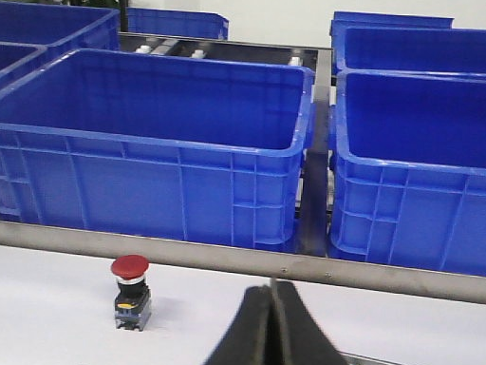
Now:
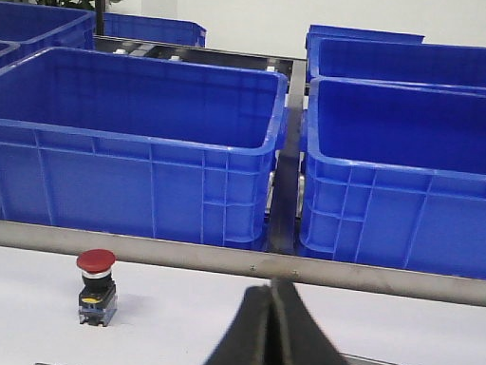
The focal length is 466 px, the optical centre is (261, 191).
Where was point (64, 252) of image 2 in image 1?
[98, 255]
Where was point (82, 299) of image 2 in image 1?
[117, 305]
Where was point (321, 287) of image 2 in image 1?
[352, 289]
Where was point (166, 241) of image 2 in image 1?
[197, 244]
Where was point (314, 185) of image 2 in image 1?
[345, 186]
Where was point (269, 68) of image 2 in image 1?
[293, 60]
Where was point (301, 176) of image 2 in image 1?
[330, 172]
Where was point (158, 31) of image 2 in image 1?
[181, 25]
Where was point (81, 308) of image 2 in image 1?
[117, 313]
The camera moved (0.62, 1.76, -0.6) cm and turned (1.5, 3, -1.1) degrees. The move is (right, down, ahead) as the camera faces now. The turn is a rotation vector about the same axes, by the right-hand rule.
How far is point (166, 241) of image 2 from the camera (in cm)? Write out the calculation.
Same point in image 1: (197, 244)
Lens distortion: small
Without the rotation = (197, 244) rotated by (-1.5, -3, 1.1) degrees = (171, 255)
Shift in y = 255 - 241 = 14 px
Pixels from centre = 255 - 191 = 64 px
Depth = (focal length × move down - pixels from centre × move ahead) / shift = (466 × 1.76 - 64 × (-0.6)) / 14 = (820.16 - (-38.4)) / 14 = 858.56 / 14 = 61.3 cm
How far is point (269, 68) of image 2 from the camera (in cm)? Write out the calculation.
Same point in image 1: (293, 60)
Lens distortion: small
Without the rotation = (293, 60) rotated by (-1.5, -3, 1.1) degrees = (271, 74)
Shift in y = 74 - 68 = 6 px, too small to triangulate
Depth ≈ 143.1 cm
